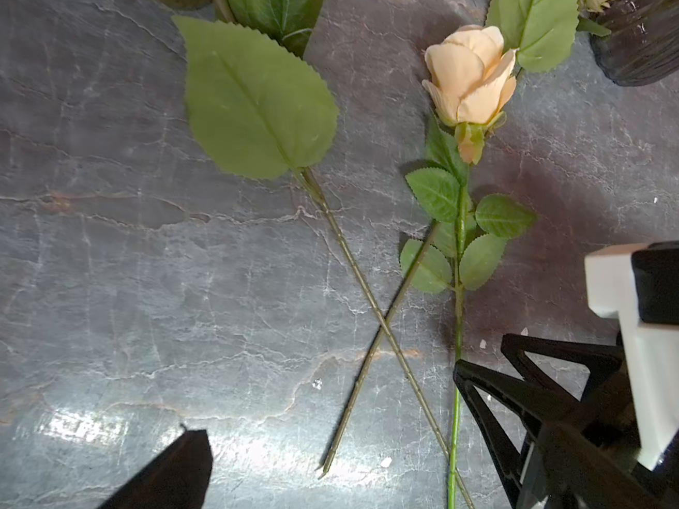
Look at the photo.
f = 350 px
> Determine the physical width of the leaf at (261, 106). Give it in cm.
Approximately 6.4 centimetres.
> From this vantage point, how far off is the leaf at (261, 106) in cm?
About 16.6 centimetres.
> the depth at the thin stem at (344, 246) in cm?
The depth is 24.1 centimetres.
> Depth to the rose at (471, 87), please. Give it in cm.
Depth: 23.6 centimetres.
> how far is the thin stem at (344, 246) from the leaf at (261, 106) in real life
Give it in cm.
Roughly 10.3 centimetres in a straight line.
